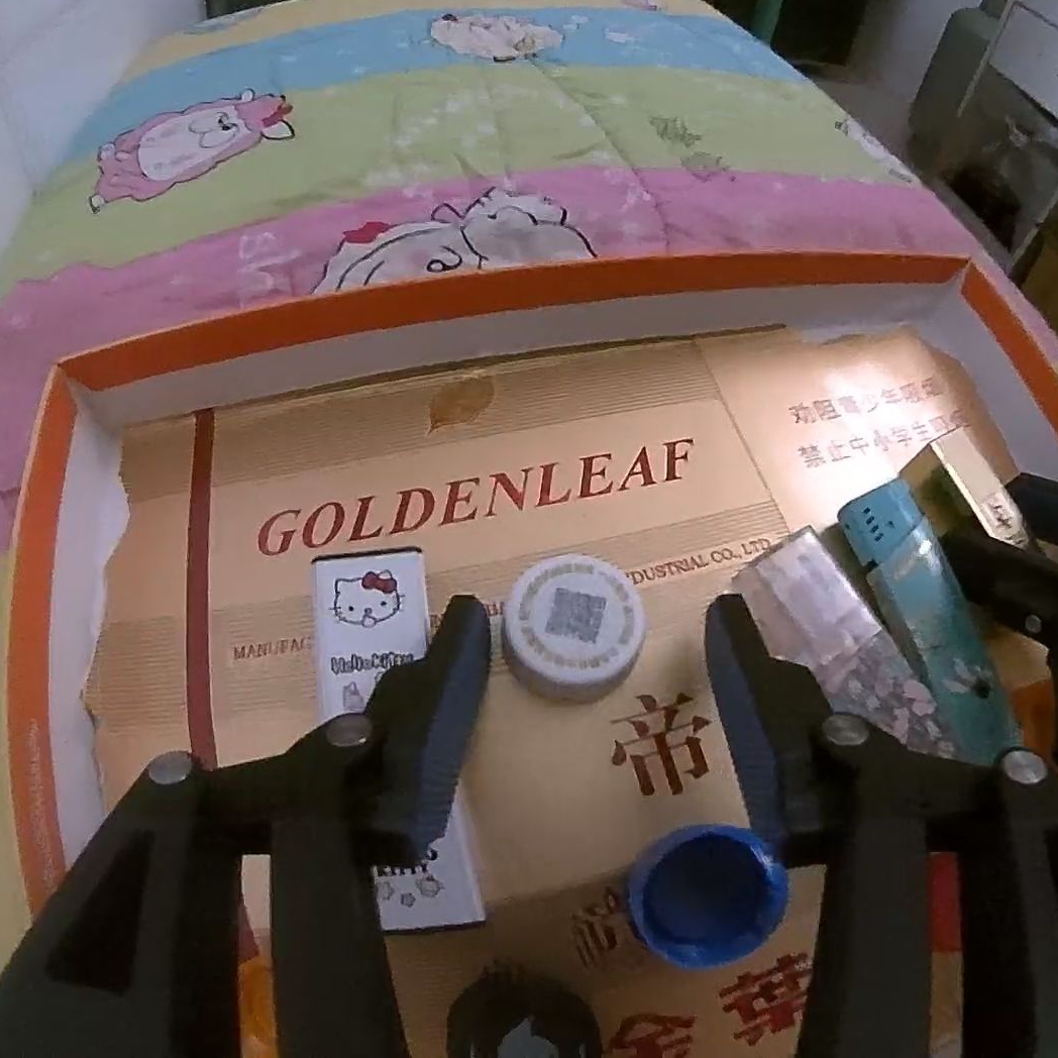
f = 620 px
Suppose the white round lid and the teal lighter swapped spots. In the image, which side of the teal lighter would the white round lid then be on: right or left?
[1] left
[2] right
[2]
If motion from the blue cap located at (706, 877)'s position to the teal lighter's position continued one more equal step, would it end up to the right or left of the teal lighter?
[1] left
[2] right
[2]
